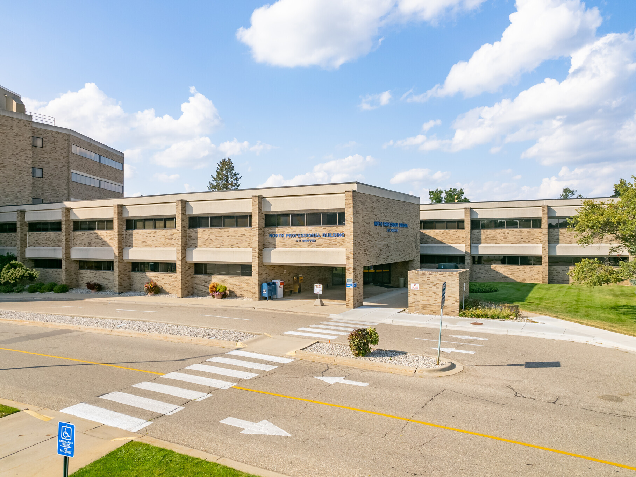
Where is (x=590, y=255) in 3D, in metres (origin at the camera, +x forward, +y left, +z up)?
(38.69, -26.87, -1.68)

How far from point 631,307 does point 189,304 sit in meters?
31.8

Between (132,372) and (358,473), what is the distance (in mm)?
9830

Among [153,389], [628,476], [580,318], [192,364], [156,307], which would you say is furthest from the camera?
[156,307]

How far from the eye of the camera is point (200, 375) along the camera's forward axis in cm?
1381

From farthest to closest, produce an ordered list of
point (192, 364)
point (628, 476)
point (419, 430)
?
point (192, 364) > point (419, 430) > point (628, 476)

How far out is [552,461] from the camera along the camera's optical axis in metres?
8.12

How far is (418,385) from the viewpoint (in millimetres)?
12655

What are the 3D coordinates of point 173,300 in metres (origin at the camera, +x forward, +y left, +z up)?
(32.34, 11.65, -5.03)

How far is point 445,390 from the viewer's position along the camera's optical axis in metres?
12.2

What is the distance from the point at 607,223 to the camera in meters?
25.3

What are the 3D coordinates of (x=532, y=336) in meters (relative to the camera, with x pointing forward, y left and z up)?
(19.56, -10.70, -4.91)

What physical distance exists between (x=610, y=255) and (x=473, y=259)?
1248 centimetres

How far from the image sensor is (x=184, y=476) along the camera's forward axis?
740cm

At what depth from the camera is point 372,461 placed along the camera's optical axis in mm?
8137

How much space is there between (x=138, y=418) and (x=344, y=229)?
19.7 metres

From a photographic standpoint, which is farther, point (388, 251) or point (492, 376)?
point (388, 251)

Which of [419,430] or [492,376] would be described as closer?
[419,430]

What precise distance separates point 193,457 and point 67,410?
513 cm

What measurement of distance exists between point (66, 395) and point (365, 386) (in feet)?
29.8

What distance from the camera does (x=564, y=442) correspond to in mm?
8909

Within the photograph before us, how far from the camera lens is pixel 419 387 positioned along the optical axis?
12429mm
